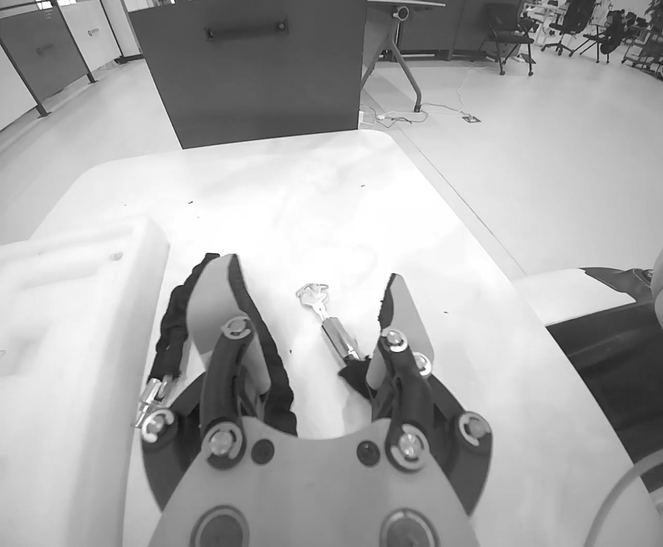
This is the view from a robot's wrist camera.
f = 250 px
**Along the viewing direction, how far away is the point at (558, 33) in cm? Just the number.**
371.1

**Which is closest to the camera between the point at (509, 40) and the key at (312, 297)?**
key at (312, 297)

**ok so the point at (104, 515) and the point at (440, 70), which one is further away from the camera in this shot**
point at (440, 70)

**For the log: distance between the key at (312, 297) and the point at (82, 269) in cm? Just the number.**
24.4

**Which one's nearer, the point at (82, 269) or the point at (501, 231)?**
point at (82, 269)

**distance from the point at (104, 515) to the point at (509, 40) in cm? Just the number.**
504.7

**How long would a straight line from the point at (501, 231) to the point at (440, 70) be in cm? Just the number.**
304.5

